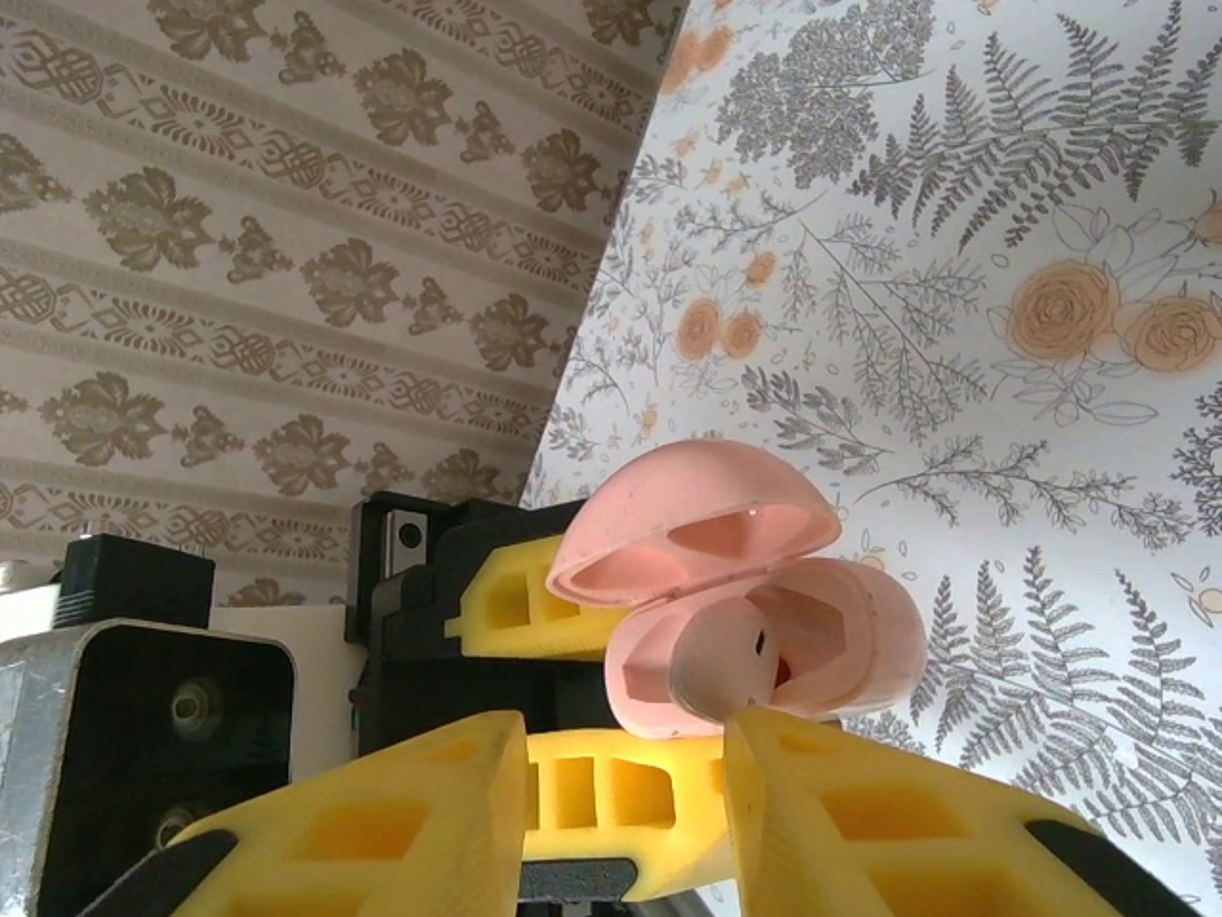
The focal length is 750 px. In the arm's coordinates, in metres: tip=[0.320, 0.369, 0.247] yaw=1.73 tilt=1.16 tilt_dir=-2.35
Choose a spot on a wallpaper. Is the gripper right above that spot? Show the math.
Wallpaper: pixel (913, 258)
Spot straight below the gripper: right of the image
Offset right in the image ≈ -0.066 m
Offset up in the image ≈ 0.214 m
Image right, in the arm's axes = (cos(yaw), sin(yaw)) = (cos(1.73), sin(1.73)) = (-0.159, 0.987)
Image up, in the arm's axes = (-sin(yaw), cos(yaw)) = (-0.987, -0.159)
Move = offset right × image right + offset up × image up = -0.066 × (-0.159, 0.987) + 0.214 × (-0.987, -0.159) = (-0.201, -0.099) m
Goal = tip + move = (0.320, 0.369) + (-0.201, -0.099) = (0.119, 0.270) m
Length of the move = √((-0.201)² + (-0.099)²) = 0.224 m
Lined up (within 0.02 m)? 0.224 ≥ 0.02, so no
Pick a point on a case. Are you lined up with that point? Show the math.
Case: pixel (697, 535)
Spot straight below the gripper: right of the image
Offset right in the image ≈ 0.005 m, after correcting for the viewing angle (in raw pixels, the point is left of the landing spot)
Offset up in the image ≈ 0.027 m
Image right, in the arm's axes = (cos(yaw), sin(yaw)) = (cos(1.73), sin(1.73)) = (-0.159, 0.987)
Image up, in the arm's axes = (-sin(yaw), cos(yaw)) = (-0.987, -0.159)
Move = offset right × image right + offset up × image up = 0.005 × (-0.159, 0.987) + 0.027 × (-0.987, -0.159) = (-0.027, 0.001) m
Goal = tip + move = (0.320, 0.369) + (-0.027, 0.001) = (0.293, 0.370) m
Length of the move = √((-0.027)² + 0.001²) = 0.027 m
Lined up (within 0.02 m)? 0.027 ≥ 0.02, so no
